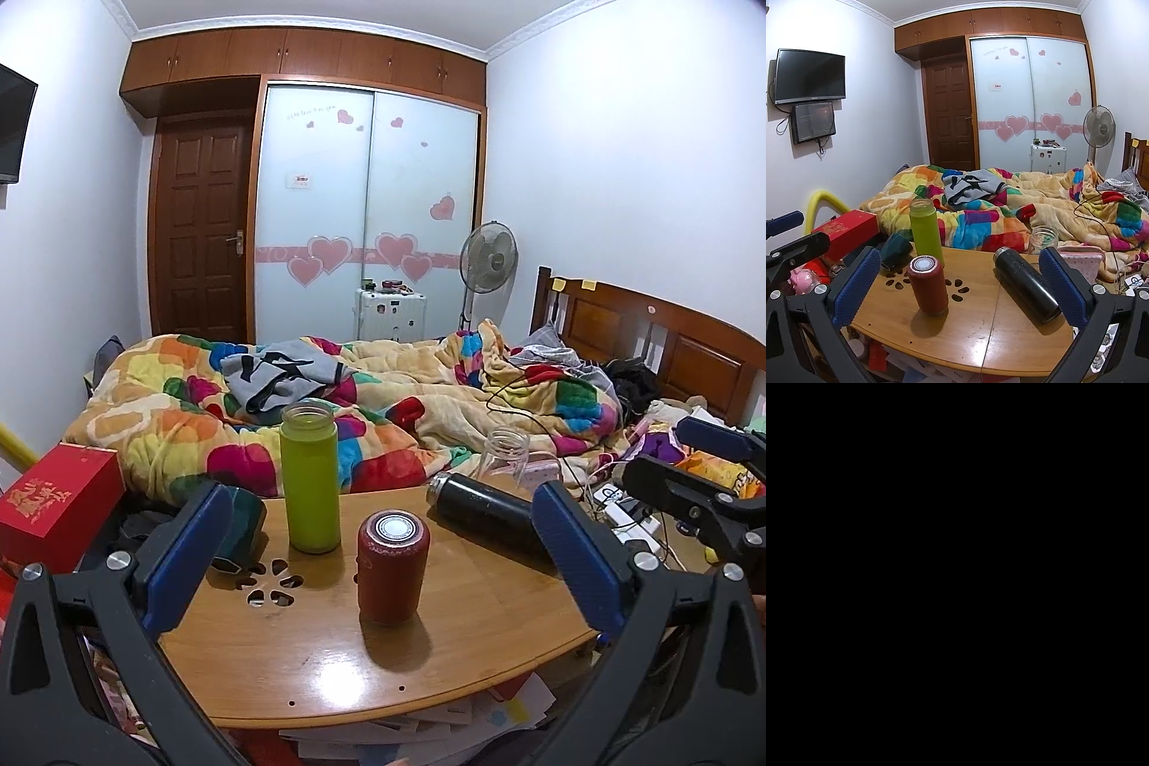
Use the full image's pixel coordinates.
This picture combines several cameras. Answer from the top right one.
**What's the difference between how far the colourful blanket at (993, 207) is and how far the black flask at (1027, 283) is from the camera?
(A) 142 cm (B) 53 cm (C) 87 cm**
(B) 53 cm

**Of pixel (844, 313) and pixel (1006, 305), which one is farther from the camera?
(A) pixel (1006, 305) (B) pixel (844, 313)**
(A) pixel (1006, 305)

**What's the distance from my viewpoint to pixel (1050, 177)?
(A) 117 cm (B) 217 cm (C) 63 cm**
(A) 117 cm

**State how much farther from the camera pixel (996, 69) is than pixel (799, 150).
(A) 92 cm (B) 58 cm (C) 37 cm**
(A) 92 cm

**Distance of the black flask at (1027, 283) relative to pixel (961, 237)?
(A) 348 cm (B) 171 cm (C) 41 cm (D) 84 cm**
(C) 41 cm

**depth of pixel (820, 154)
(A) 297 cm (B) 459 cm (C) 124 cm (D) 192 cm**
(C) 124 cm

